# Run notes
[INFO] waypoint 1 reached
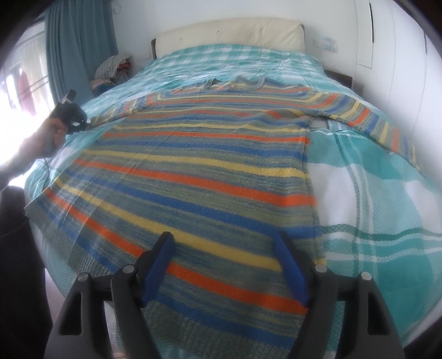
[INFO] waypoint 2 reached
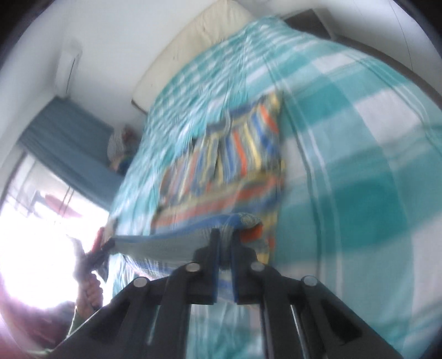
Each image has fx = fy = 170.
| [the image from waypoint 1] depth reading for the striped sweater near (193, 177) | 153 millimetres |
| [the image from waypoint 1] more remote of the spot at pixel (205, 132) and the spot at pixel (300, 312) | the spot at pixel (205, 132) |
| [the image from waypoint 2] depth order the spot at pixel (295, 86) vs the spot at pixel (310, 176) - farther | the spot at pixel (295, 86) |
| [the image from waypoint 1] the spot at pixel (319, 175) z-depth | 142 millimetres |
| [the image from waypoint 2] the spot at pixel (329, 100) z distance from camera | 181 millimetres |
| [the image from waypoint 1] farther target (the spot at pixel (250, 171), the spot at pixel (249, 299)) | the spot at pixel (250, 171) |
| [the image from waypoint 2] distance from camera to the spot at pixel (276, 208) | 179 millimetres |
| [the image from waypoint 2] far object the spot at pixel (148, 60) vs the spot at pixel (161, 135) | the spot at pixel (148, 60) |
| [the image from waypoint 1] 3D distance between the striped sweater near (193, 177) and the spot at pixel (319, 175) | 117 millimetres |
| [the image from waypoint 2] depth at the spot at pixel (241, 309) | 148 millimetres |
